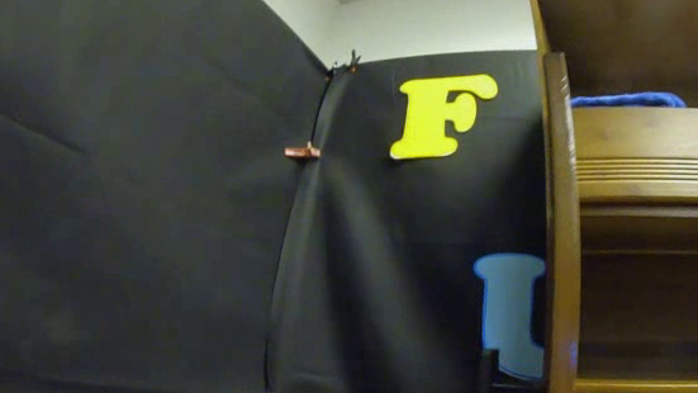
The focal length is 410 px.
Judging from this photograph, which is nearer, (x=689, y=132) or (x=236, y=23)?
(x=689, y=132)

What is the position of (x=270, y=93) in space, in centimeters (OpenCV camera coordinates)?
(-21.6, -31.7, 104.2)

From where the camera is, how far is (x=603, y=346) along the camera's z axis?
580mm

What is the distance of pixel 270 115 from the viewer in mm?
1039

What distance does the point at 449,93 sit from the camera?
1135mm

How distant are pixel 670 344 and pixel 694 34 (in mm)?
761

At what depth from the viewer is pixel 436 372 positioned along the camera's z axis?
82.7 centimetres

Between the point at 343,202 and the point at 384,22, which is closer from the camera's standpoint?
the point at 343,202

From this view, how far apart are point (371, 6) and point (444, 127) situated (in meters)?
1.566

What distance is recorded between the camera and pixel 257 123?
991mm

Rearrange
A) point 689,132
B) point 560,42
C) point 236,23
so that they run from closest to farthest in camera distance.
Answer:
1. point 689,132
2. point 560,42
3. point 236,23

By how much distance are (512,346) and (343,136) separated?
2.641 ft

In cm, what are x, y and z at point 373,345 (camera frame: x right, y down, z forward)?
(5.0, 40.2, 91.0)

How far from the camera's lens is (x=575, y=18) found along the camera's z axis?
2.316ft

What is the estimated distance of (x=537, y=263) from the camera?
2.617 ft

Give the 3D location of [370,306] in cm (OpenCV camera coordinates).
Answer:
(4.9, 30.1, 95.2)

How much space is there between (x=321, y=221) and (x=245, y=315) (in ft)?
1.150

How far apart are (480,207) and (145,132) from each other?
76.5 centimetres

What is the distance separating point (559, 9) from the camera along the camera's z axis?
2.303ft

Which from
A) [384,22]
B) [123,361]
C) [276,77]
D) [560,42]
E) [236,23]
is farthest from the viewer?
[384,22]

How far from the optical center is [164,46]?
2.369 feet

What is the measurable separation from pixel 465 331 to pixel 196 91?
2.797 ft

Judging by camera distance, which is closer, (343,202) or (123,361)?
(123,361)
